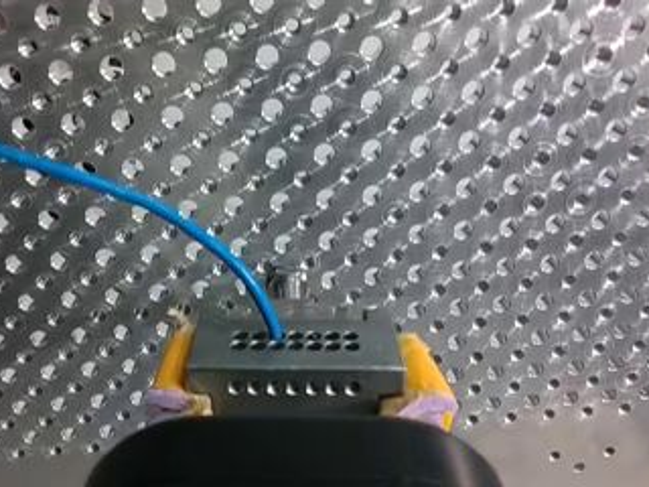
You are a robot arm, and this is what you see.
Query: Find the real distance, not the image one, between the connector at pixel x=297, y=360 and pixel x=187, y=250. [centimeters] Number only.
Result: 16.6
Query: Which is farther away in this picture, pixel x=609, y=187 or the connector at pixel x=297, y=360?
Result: pixel x=609, y=187
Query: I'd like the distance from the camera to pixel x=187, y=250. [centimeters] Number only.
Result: 27.1
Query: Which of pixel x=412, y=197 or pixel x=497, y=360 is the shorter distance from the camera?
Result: pixel x=412, y=197
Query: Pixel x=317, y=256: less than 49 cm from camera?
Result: yes
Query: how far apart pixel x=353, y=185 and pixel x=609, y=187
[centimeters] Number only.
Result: 11.0
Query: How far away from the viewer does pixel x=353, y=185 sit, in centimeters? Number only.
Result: 26.4
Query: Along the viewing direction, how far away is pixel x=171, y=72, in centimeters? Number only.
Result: 23.7
